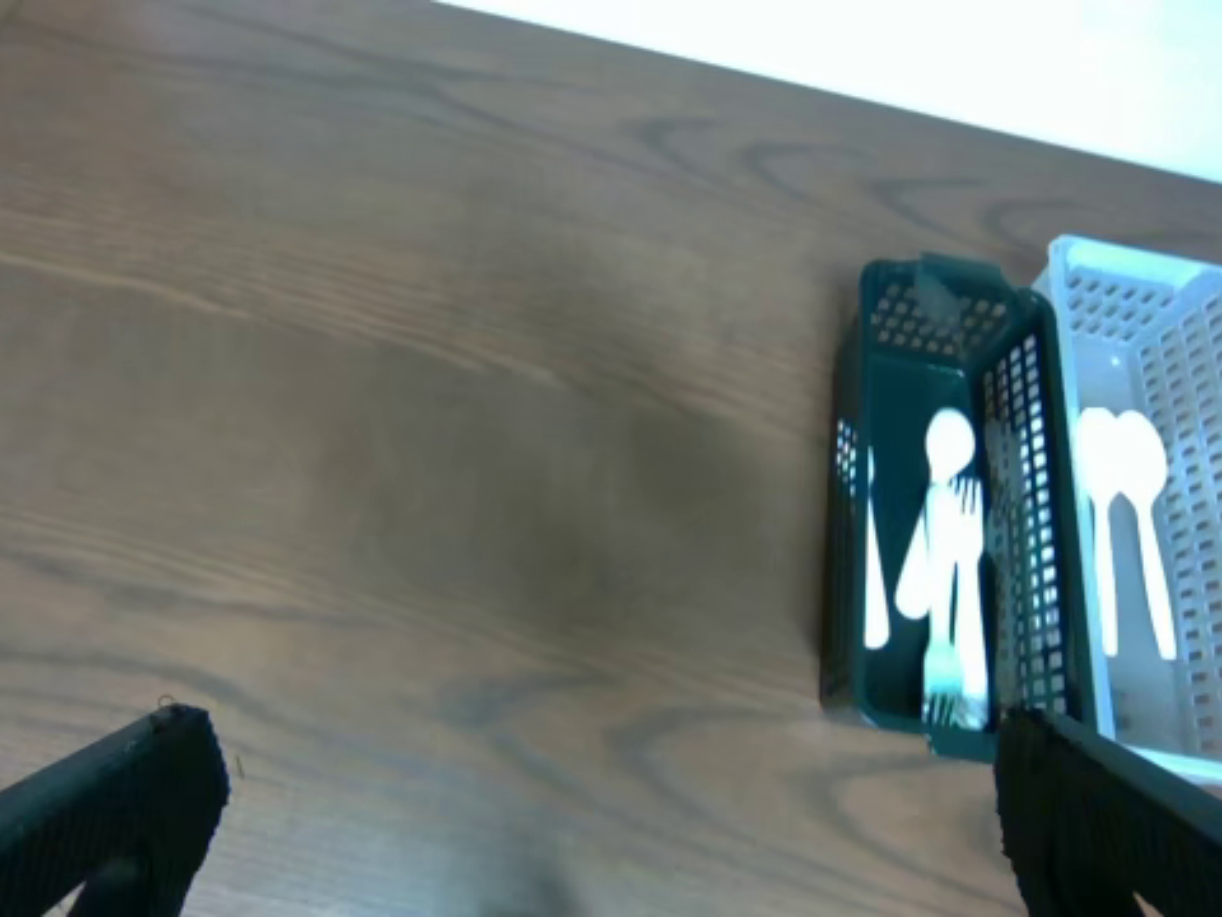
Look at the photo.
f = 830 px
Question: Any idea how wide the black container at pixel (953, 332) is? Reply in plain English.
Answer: About 13.6 centimetres.

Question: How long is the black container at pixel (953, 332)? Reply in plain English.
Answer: Around 30.1 centimetres long.

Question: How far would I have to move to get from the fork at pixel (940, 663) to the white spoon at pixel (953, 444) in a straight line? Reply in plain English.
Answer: 15.3 centimetres or so.

